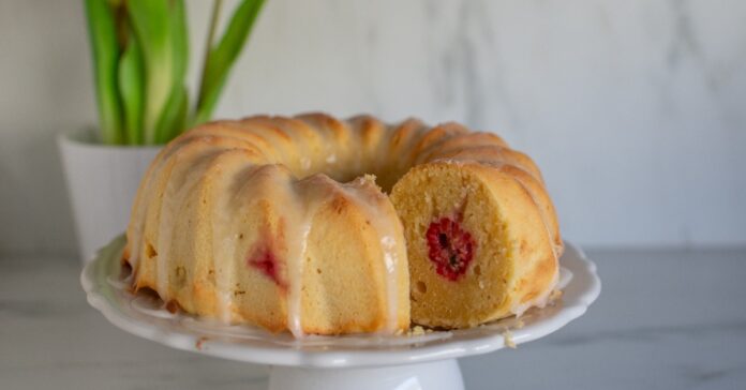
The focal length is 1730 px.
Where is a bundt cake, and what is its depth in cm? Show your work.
Pixel: (342, 226)
Edges: (133, 220), (557, 233)
Size in the image = √((557 - 133)² + (233 - 220)²) = 424 px
True size ≈ 22.4 cm
Depth = focal length · true size / size in the image = 1730 · 22.4 / 424 = 91.4 cm
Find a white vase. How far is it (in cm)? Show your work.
Pixel: (101, 185)
Edges: (92, 258), (95, 133)
Size in the image = √((95 - 92)² + (258 - 133)²) = 125 px
True size ≈ 8.5 cm
Depth = focal length · true size / size in the image = 1730 · 8.5 / 125 = 117.6 cm
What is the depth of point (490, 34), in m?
1.238
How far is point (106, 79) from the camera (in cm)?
117.9
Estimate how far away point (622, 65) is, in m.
1.247
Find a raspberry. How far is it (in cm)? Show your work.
Pixel: (449, 248)
Edges: (442, 218), (458, 278)
Size in the image = √((458 - 442)² + (278 - 218)²) = 62 px
True size ≈ 3.3 cm
Depth = focal length · true size / size in the image = 1730 · 3.3 / 62 = 92.1 cm
